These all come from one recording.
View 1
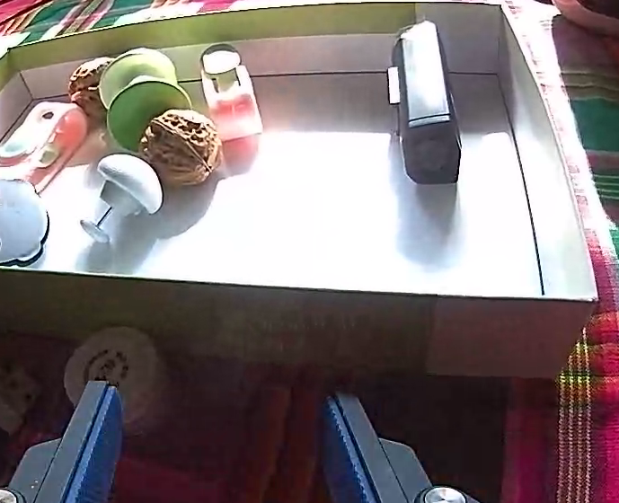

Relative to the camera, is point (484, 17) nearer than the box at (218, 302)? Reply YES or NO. NO
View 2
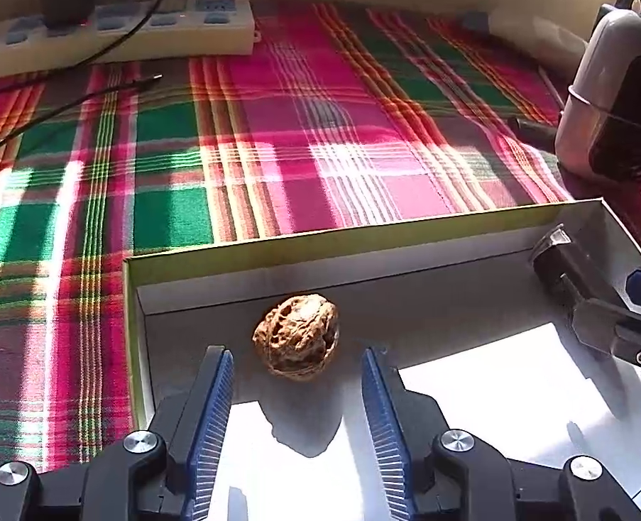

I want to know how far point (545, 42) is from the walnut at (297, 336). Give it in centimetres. 45.3
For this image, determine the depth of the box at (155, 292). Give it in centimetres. 15.3
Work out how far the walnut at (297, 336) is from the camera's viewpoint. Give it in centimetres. 14.2
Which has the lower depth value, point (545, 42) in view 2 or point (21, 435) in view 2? point (21, 435) in view 2
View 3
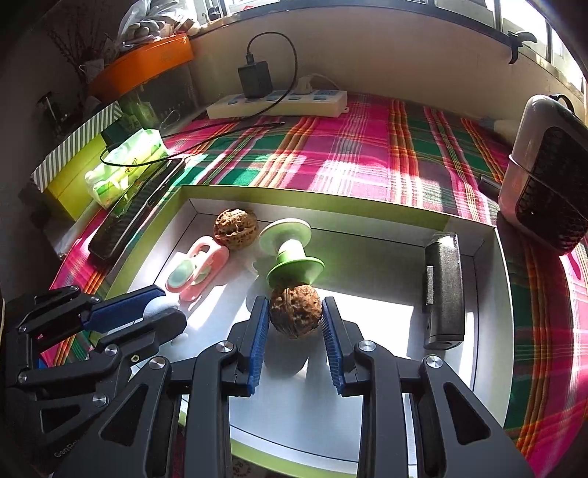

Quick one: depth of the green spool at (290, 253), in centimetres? 12.5
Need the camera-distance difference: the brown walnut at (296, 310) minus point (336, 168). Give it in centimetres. -10.3
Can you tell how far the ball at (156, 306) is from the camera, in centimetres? 11.0
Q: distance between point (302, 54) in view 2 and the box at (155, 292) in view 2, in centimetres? 25.7
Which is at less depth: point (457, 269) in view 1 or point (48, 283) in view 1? point (48, 283) in view 1
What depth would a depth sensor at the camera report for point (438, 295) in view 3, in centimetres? 10.0
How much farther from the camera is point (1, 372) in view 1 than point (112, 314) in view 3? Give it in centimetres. 5.0
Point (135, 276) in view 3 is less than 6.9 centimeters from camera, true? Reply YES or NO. NO
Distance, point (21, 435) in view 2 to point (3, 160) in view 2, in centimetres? 16.6
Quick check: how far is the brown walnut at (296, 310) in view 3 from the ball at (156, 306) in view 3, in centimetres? 8.0
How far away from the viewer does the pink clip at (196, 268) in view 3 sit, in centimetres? 13.9
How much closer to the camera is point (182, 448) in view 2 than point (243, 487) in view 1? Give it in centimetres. 5.2
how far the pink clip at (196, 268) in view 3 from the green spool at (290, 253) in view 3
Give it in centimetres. 6.4
